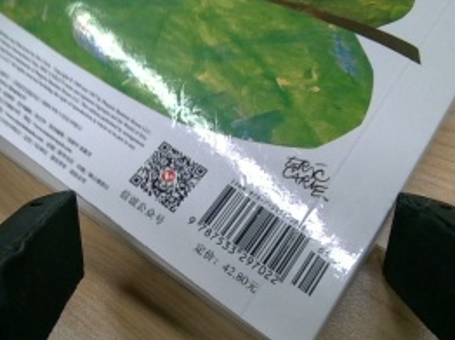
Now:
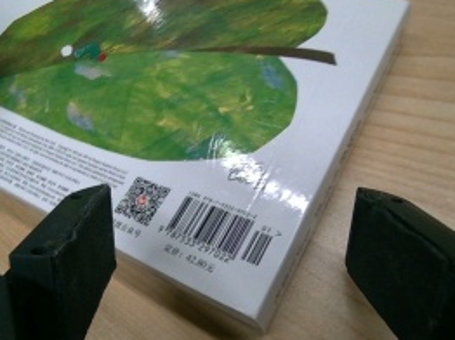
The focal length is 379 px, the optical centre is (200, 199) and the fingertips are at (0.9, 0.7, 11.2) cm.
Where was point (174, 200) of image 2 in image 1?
[211, 186]
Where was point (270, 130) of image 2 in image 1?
[338, 125]
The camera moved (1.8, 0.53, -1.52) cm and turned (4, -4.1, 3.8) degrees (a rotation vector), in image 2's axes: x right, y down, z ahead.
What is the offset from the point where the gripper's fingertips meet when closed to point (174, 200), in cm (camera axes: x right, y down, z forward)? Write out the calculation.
Same point in image 1: (211, 186)
Lens distortion: small
Corrected for the turn = (211, 186) rotated by (-4, 4.1, -3.8) degrees = (238, 211)
Parallax in x = 238 - 174 = 64 px
Pixels from centre = 238 - 200 = 38 px
Depth = (focal length × move right - pixels from centre × move ahead) / parallax = (379 × 1.8 - 38 × (-1.52)) / 64 = (682.2 - (-57.76)) / 64 = 739.96 / 64 = 11.6 cm
Right of the camera = (x - centre x) × depth / focal length = (174 - 200) × 11.6 / 379 = -0.8 cm
Down from the camera = (y - centre y) × depth / focal length = (200 - 199) × 11.6 / 379 = 0.0 cm
From the fingertips = (right, down, depth) - fingertips = (-0.8, 0.0, 11.6) - (0.9, 0.7, 11.2) = (-1.7, -0.7, 0.4) cm
Is that point where the fingertips would close? maybe
